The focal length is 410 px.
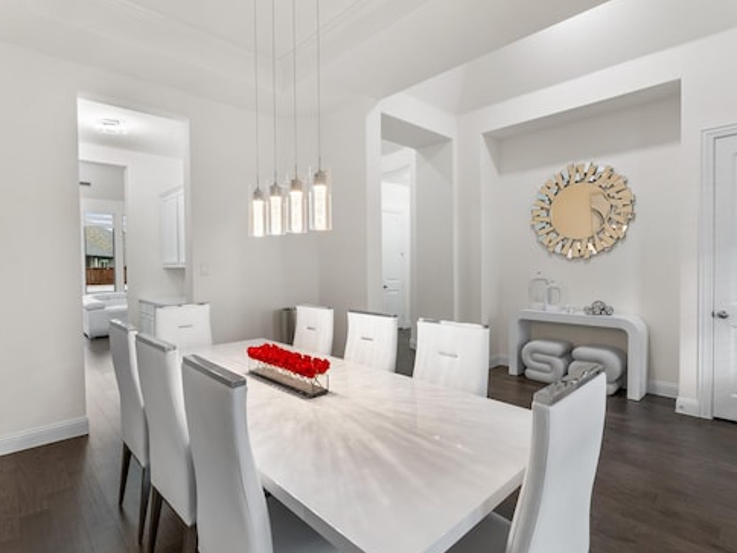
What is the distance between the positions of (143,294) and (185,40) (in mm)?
4285

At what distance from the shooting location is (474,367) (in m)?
2.08

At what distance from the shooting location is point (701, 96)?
3.18 m

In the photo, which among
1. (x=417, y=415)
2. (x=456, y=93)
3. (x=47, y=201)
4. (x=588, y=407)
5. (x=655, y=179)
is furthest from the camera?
(x=456, y=93)

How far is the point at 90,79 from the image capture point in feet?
10.1

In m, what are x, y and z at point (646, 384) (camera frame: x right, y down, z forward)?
(2.54, 0.99, 3.77)

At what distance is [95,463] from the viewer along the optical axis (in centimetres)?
259

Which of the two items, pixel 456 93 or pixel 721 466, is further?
pixel 456 93

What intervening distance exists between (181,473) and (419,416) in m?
0.88

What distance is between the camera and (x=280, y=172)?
13.9 ft

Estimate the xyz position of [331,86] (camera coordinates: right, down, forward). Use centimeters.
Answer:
(-32, -163, 352)

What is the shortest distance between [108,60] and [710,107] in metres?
4.51

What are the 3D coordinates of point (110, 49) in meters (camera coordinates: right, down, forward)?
(-1.80, -1.58, 2.87)

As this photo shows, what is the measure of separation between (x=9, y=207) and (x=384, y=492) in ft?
10.2

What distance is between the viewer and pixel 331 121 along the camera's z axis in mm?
4088

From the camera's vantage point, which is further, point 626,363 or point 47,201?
point 626,363

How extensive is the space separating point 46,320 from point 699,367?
16.0ft

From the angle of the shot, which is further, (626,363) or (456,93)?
(456,93)

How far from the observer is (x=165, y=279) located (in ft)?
21.0

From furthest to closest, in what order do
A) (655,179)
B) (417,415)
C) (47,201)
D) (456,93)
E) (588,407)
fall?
(456,93), (655,179), (47,201), (417,415), (588,407)

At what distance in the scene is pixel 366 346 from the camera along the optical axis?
8.59ft

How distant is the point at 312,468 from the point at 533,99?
4.18 meters

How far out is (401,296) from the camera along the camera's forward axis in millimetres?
7305
